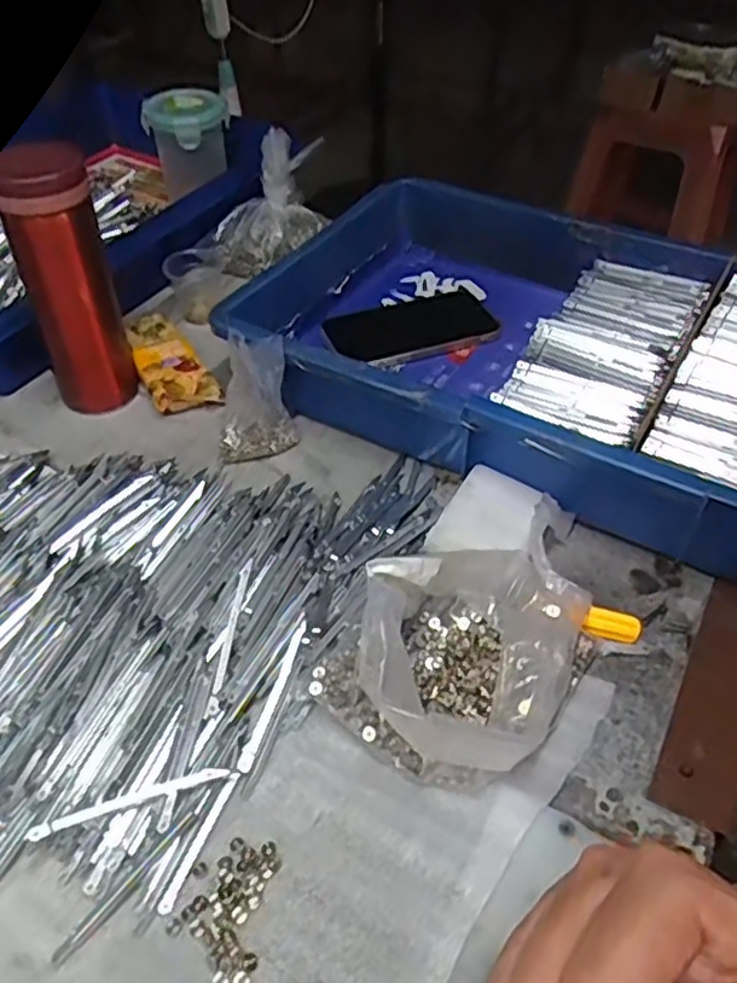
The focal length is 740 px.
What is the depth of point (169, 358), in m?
0.589
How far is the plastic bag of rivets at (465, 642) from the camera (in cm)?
38.6
